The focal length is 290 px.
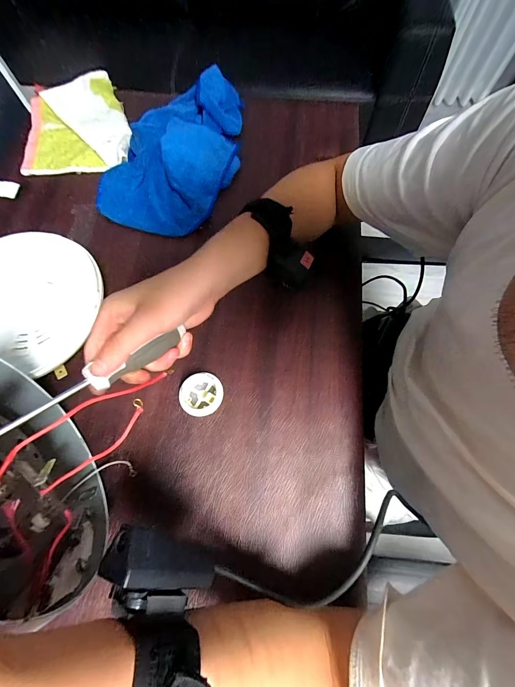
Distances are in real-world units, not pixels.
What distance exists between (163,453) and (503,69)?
2.80m

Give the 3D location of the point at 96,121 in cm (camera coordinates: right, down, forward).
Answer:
(-27.3, -37.6, 48.6)

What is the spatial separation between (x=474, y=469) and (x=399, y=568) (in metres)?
0.25

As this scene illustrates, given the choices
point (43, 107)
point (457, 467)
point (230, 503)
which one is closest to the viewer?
point (457, 467)

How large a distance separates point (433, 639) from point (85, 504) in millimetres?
298

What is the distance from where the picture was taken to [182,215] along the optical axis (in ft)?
1.36

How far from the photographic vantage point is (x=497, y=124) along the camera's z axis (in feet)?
0.65

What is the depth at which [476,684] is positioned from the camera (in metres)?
0.15

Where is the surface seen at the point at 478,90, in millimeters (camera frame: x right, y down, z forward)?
(1431, -1636, 1853)

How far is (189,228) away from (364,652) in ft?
1.51

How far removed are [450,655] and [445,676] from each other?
0.038ft

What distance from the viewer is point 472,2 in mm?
1547

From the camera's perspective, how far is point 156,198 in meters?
0.42

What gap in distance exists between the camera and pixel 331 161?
12.90 inches

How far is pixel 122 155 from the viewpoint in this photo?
1.439 ft

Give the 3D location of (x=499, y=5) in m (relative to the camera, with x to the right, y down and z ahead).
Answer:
(1.325, -1.848, 1.571)

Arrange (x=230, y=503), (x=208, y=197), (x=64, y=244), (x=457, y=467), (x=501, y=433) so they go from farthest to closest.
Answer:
1. (x=208, y=197)
2. (x=64, y=244)
3. (x=230, y=503)
4. (x=457, y=467)
5. (x=501, y=433)

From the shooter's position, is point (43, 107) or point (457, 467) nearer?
point (457, 467)

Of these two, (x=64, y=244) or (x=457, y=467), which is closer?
(x=457, y=467)

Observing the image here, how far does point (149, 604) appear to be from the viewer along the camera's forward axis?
163 millimetres

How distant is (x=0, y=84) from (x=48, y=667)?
724mm

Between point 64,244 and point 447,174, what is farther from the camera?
point 64,244

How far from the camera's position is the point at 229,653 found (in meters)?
0.16
